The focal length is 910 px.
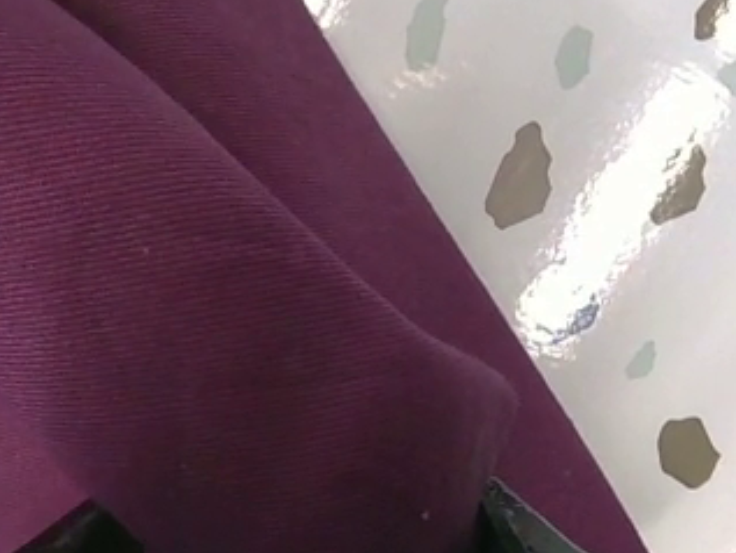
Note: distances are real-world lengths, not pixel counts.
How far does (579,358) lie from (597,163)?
4.0 cm

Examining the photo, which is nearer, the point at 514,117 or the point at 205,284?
the point at 205,284

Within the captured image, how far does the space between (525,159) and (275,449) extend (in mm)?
95

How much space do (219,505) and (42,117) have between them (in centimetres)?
4.9

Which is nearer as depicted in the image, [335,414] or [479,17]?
[335,414]

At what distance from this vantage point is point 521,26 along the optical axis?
0.179 metres

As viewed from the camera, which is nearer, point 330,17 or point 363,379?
point 363,379

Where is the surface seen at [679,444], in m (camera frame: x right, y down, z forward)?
(0.066, 0.036, 0.190)

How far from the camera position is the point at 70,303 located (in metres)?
0.099

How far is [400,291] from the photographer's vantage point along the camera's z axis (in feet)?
0.520

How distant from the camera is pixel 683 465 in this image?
0.191 metres

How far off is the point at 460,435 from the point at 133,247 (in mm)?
51

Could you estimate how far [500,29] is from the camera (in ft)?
0.588

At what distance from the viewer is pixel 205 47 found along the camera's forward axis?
5.63 inches

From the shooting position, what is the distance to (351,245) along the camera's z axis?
0.506 feet

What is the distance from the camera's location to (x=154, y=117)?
0.107 meters

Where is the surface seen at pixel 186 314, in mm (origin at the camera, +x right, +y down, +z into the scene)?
(-21, 5, 104)

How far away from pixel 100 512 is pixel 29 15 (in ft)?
0.212

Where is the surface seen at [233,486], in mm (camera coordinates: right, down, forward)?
(-16, 26, 109)

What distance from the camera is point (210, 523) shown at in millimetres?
108

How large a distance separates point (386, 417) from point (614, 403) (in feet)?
0.289
